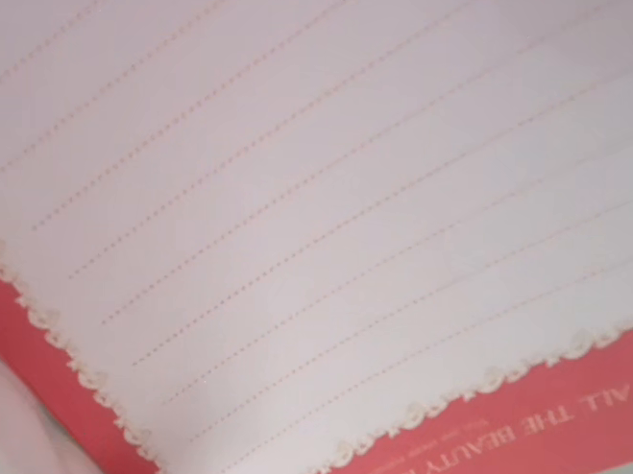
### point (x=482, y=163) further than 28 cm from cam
no

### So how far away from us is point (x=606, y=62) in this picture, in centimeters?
Its depth is about 12.0 cm.

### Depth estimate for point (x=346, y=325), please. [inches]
Approximately 5.2 in.

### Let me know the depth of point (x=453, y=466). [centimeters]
Roughly 13.7 cm from the viewpoint.

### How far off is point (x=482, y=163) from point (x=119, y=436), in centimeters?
Approximately 8.2 cm.

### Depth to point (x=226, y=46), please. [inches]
4.6 in, roughly.

